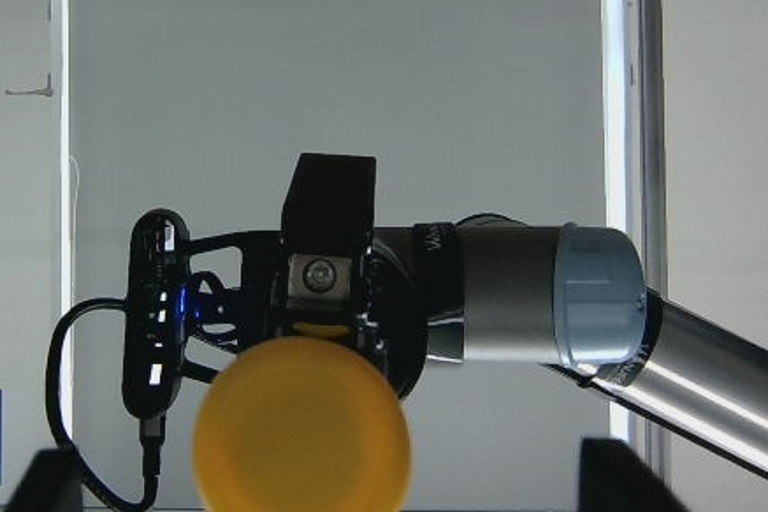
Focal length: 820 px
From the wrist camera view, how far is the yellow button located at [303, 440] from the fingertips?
0.7 cm
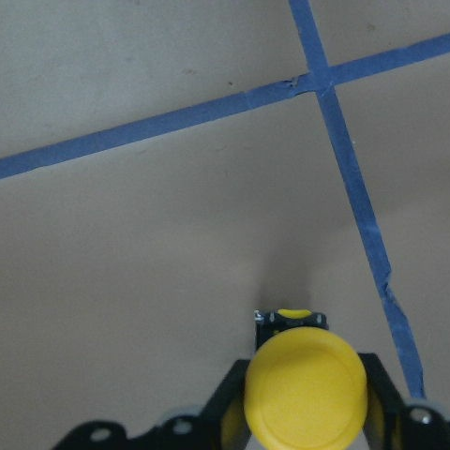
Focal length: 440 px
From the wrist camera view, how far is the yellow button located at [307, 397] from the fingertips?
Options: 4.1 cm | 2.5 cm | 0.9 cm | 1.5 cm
2.5 cm
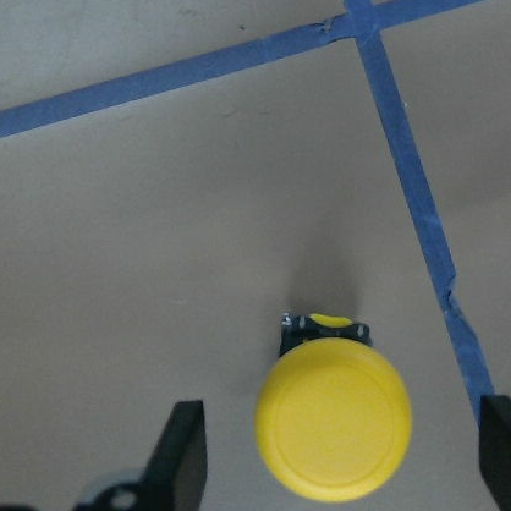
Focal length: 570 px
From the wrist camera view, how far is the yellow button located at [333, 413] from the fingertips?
0.3 cm
